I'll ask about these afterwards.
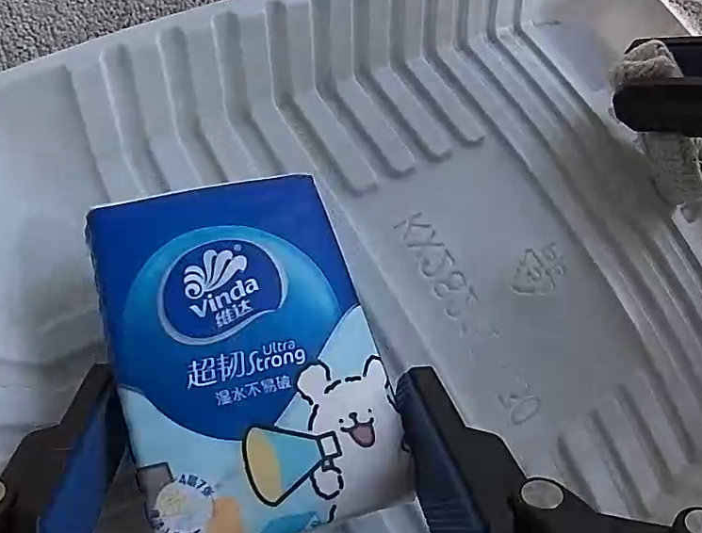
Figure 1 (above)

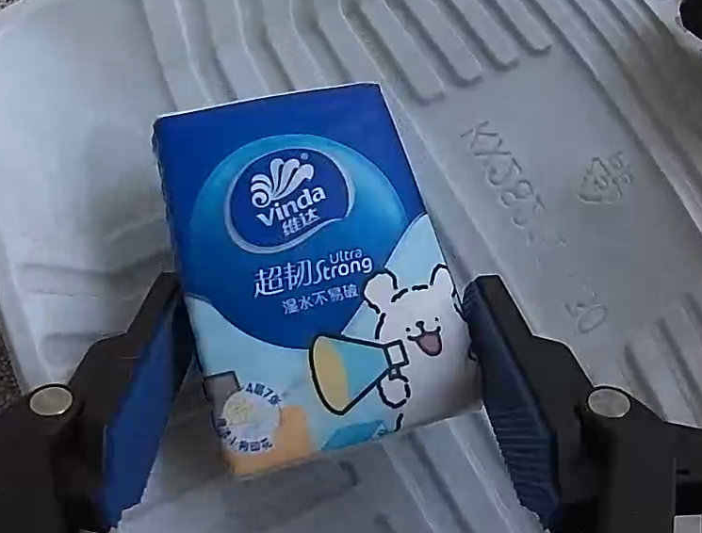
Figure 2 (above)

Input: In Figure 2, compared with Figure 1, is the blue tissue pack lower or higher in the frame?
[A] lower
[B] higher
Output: B
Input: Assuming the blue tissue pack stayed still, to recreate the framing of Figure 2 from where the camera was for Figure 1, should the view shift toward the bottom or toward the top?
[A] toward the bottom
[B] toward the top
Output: A
